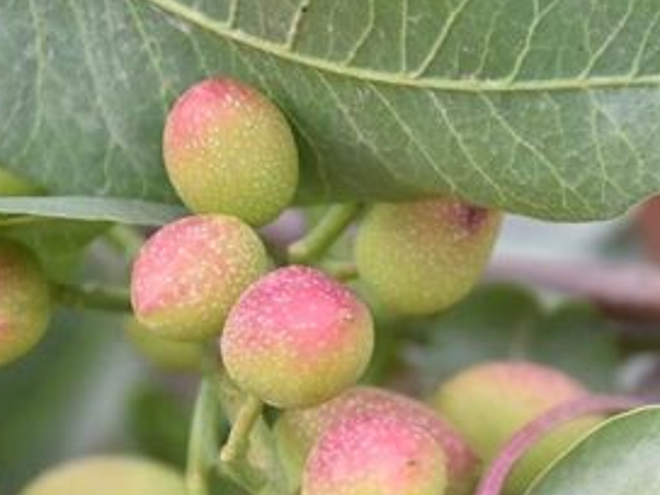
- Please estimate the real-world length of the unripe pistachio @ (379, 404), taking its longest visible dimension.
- I'd put the unripe pistachio @ (379, 404) at 2.4 centimeters.
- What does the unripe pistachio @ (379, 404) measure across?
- That'd be about 1.4 centimeters.
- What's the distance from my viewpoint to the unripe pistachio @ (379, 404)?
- I'd estimate 39.5 centimeters.
